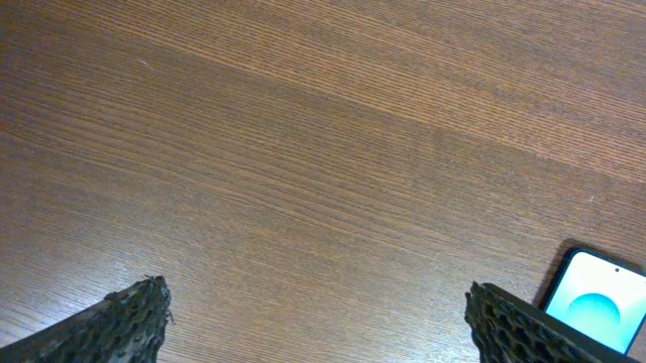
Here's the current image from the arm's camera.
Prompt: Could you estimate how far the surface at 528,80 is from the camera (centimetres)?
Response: About 26.0 cm.

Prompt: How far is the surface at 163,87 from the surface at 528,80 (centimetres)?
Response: The distance is about 29.4 cm.

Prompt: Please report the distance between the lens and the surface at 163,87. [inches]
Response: About 10.4 in from the camera.

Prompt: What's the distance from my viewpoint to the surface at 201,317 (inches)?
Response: Approximately 11.0 in.

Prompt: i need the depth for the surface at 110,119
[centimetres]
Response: Maybe 26.6 cm.

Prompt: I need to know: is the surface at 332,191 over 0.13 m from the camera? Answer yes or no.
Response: Yes.

